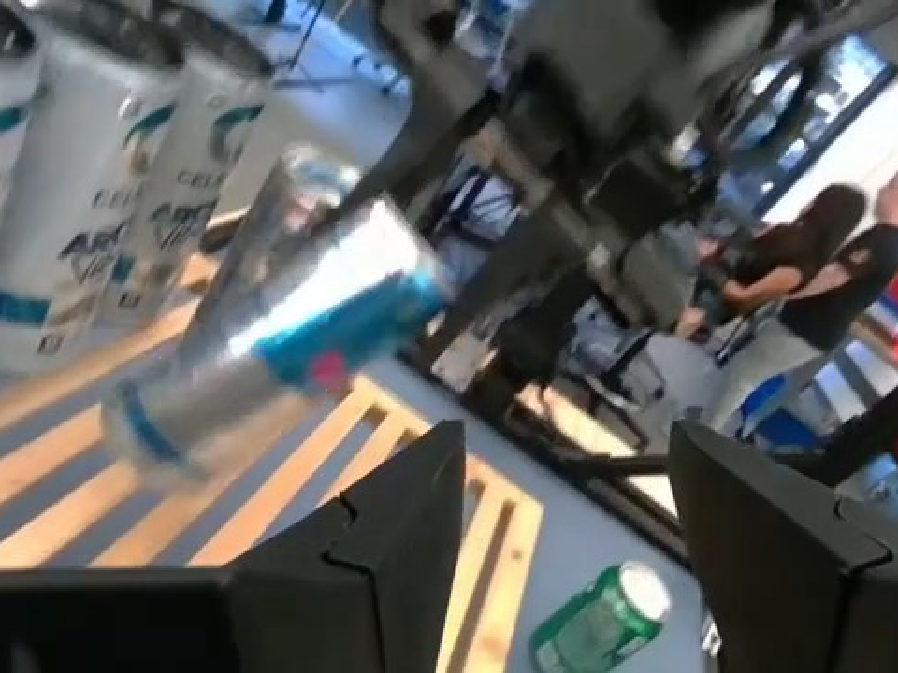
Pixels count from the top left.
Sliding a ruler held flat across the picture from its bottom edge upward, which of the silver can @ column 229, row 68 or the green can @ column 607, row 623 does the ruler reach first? The green can
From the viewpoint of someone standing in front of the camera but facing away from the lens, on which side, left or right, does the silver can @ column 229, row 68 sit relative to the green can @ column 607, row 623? Left
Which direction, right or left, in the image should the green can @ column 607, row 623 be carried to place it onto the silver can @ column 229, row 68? Left
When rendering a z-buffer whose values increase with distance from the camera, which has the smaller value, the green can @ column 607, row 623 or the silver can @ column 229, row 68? The silver can
